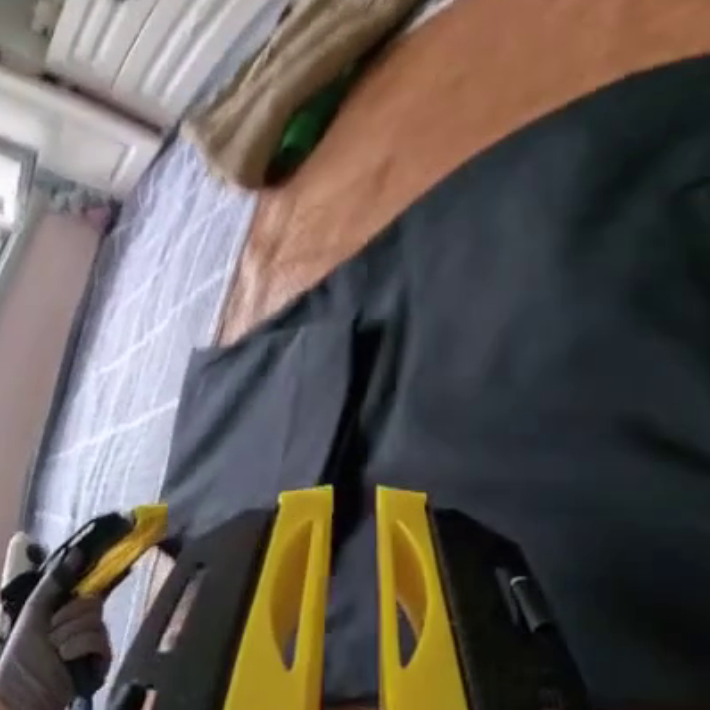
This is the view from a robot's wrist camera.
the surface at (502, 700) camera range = 6 centimeters
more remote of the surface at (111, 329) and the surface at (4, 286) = the surface at (4, 286)
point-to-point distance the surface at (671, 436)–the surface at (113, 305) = 152 centimeters
